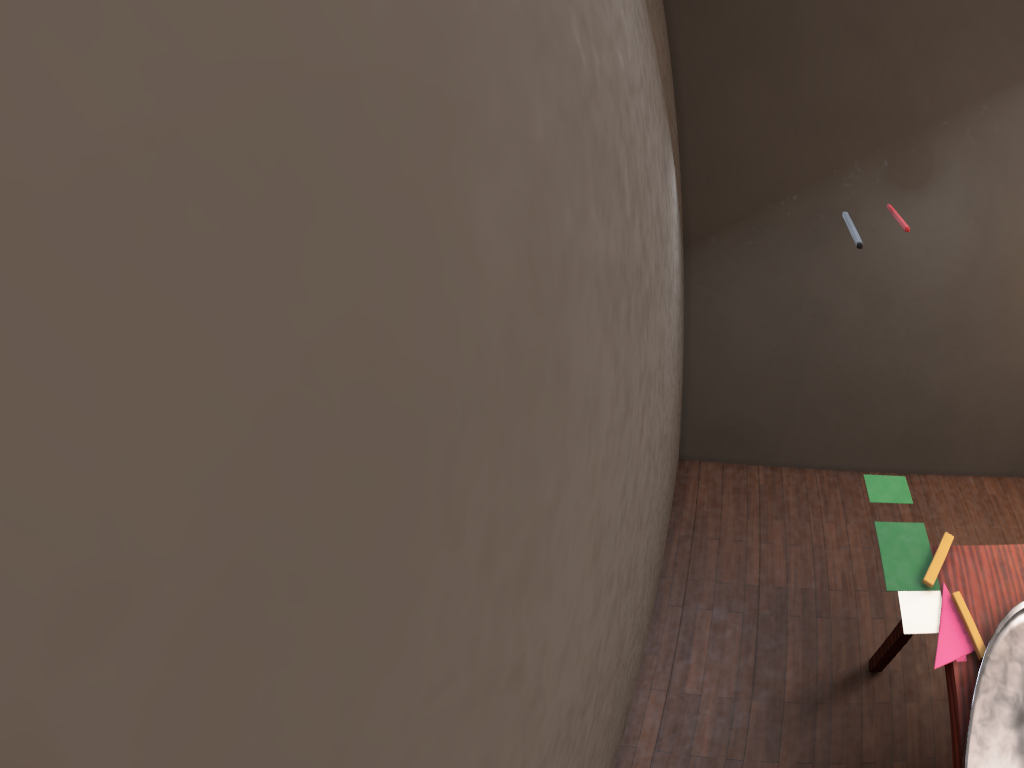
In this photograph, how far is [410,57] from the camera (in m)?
0.146

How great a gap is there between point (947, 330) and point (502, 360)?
2657mm

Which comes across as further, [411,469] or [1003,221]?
[1003,221]

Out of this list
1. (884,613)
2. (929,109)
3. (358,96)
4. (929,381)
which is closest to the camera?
(358,96)

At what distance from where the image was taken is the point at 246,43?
86mm

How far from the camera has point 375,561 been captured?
0.497 ft

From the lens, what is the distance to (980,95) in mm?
1191

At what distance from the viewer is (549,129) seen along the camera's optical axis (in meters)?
0.288

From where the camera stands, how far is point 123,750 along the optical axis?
0.062 metres

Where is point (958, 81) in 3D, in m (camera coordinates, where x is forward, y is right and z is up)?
(1.213, 1.847, 1.251)

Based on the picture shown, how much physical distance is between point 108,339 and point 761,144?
2.245m

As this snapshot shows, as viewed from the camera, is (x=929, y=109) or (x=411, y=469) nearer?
(x=411, y=469)

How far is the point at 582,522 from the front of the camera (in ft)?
1.430

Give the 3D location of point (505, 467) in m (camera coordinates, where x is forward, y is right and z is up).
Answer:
(0.253, -0.003, -0.042)

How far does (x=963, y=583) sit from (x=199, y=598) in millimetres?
1818

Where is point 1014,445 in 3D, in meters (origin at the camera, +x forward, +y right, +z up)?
(1.887, 2.963, -0.363)

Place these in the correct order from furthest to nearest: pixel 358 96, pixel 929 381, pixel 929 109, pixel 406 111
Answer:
pixel 929 381
pixel 929 109
pixel 406 111
pixel 358 96

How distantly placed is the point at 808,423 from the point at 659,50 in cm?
204.9

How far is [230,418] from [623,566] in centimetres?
76.2

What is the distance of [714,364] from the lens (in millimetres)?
2404

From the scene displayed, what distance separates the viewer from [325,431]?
128mm

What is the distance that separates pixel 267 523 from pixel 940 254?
102.50 inches

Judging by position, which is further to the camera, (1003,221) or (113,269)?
(1003,221)
